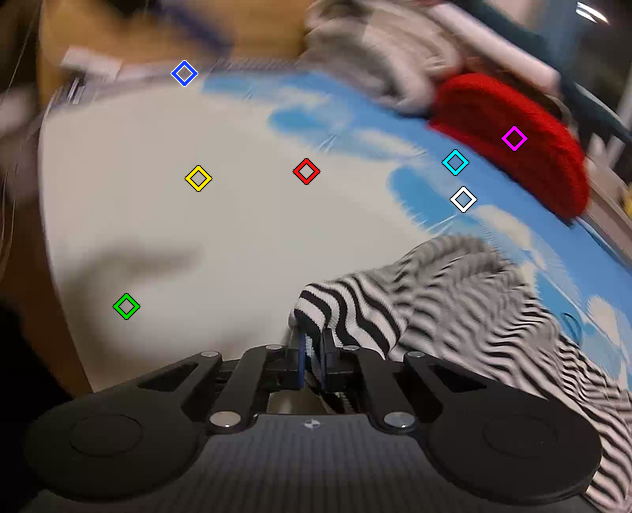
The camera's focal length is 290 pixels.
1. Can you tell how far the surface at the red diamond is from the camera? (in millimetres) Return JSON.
{"result_mm": 438}
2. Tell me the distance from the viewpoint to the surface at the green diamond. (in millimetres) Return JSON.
{"result_mm": 222}
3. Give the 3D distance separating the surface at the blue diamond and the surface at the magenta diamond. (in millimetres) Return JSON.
{"result_mm": 1029}
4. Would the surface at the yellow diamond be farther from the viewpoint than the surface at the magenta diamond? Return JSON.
{"result": false}
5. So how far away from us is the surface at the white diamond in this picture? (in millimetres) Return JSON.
{"result_mm": 525}
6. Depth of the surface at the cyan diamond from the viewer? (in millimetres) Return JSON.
{"result_mm": 672}
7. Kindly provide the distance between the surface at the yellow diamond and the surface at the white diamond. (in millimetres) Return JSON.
{"result_mm": 481}
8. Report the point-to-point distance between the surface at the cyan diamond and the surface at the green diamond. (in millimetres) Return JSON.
{"result_mm": 760}
